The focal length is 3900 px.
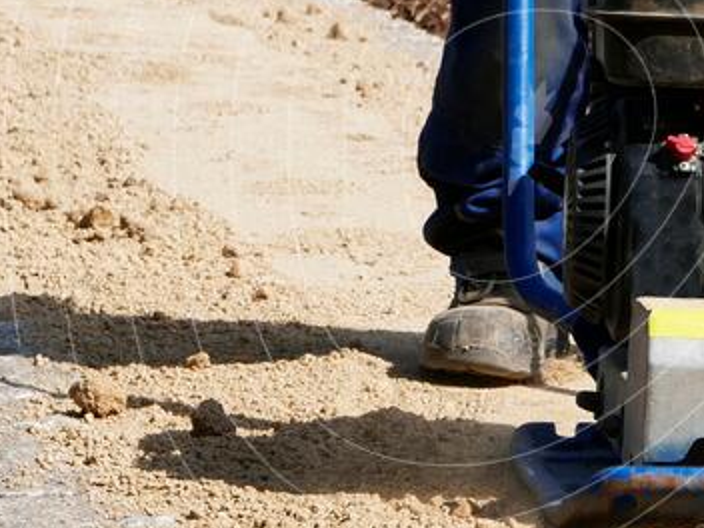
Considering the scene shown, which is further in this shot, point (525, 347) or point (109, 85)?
point (109, 85)

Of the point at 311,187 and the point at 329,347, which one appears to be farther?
the point at 311,187

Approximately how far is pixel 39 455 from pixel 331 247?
250 cm

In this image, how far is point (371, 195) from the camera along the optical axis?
9298 mm

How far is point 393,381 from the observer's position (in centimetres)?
688

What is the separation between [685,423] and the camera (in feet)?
16.7

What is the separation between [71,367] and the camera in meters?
6.88

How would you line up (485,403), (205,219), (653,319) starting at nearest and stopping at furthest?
(653,319)
(485,403)
(205,219)

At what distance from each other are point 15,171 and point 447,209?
2553 millimetres

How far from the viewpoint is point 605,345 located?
18.9 ft

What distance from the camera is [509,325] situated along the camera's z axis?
22.1ft

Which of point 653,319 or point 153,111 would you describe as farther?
point 153,111

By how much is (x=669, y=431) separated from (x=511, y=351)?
1.66 metres

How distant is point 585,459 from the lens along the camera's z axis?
18.7 feet

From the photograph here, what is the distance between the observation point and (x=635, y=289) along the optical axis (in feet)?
17.5

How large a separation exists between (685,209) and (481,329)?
4.69 feet

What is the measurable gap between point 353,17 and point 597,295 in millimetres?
8200

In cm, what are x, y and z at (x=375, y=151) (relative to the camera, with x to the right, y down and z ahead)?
(6, -29, 1007)

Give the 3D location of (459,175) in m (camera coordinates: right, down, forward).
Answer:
(0.19, -0.15, 6.79)

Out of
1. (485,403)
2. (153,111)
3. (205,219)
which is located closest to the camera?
(485,403)

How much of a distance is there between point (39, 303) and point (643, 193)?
2473 millimetres

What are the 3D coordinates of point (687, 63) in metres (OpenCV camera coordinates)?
(0.45, -0.27, 5.20)

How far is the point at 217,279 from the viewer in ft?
26.1
